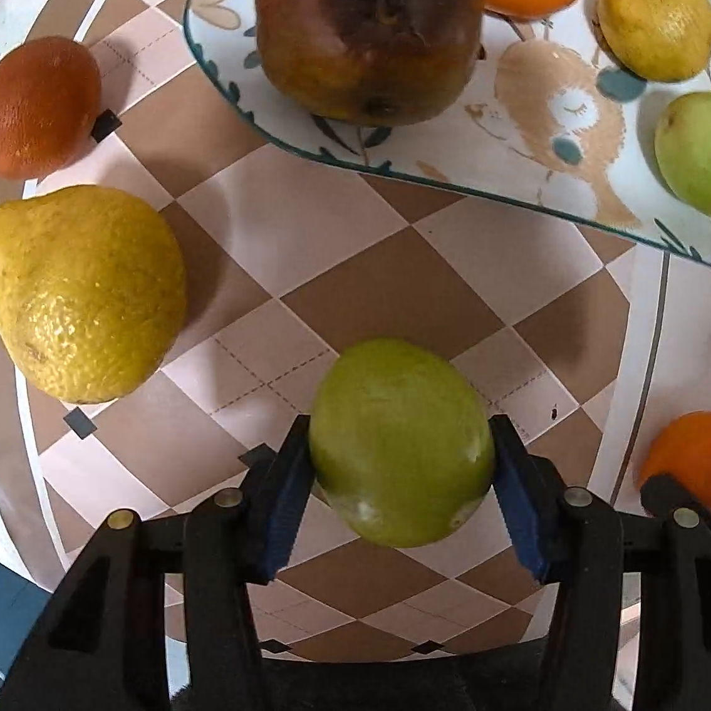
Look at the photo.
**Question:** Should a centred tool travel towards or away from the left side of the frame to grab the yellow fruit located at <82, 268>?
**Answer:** Towards

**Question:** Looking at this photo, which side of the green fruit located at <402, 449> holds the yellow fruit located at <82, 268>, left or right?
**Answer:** Left

